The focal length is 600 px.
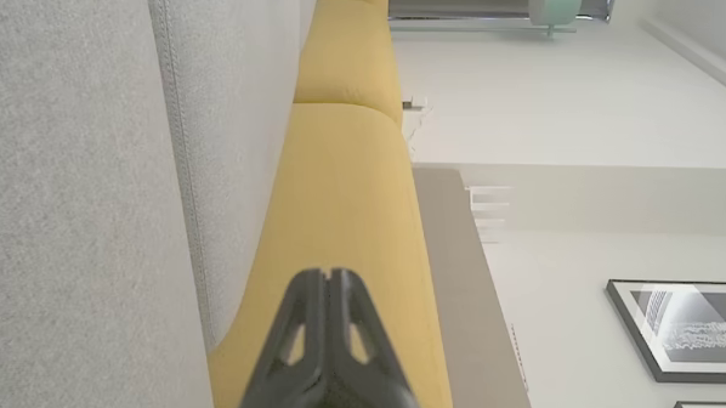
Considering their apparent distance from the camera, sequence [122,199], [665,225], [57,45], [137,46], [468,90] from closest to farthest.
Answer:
[57,45]
[122,199]
[137,46]
[665,225]
[468,90]

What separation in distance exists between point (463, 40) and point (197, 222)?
299.0cm

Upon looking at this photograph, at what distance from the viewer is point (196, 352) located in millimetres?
473

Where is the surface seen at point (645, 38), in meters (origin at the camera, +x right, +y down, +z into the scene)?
(1.611, -0.948, 3.540)

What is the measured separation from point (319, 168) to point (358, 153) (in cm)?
13.1

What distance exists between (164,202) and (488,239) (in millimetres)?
1914

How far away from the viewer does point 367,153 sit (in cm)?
146.0

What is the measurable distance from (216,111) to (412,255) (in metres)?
0.58

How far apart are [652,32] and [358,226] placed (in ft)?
10.50

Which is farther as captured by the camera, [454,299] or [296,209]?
[454,299]

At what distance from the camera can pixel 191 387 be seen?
44.3cm

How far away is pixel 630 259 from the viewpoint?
84.26 inches

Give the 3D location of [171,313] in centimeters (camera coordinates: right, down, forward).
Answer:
(-13.1, 7.5, 39.7)

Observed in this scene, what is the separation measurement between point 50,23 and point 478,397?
1144 millimetres

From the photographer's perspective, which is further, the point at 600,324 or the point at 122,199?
the point at 600,324

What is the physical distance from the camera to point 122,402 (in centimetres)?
30.2

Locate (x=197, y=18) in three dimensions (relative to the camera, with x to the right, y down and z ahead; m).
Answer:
(-0.165, -0.184, 0.589)

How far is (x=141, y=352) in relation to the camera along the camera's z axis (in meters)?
0.33

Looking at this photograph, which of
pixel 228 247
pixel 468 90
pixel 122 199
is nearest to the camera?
pixel 122 199

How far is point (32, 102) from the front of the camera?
0.22 m

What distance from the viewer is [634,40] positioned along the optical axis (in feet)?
11.45

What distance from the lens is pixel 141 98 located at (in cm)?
35.3

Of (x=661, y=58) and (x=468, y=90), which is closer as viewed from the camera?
(x=468, y=90)
